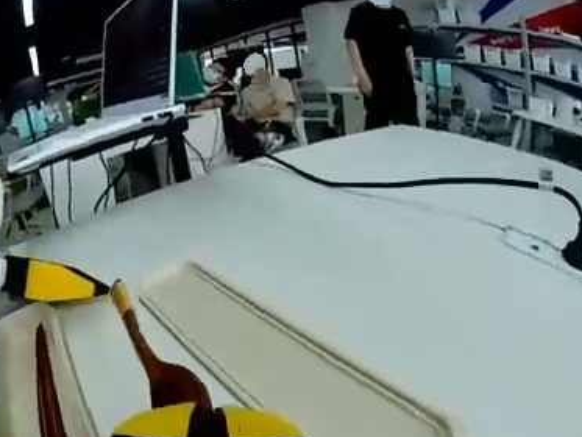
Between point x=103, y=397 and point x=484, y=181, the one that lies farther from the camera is point x=484, y=181.
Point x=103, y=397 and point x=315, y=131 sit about 354 cm from each other.
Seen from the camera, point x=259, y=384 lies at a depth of 16 cm.
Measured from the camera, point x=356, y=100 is 308 cm away.
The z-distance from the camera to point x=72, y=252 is 31 cm.
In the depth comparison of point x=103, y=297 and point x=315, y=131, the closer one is point x=103, y=297.
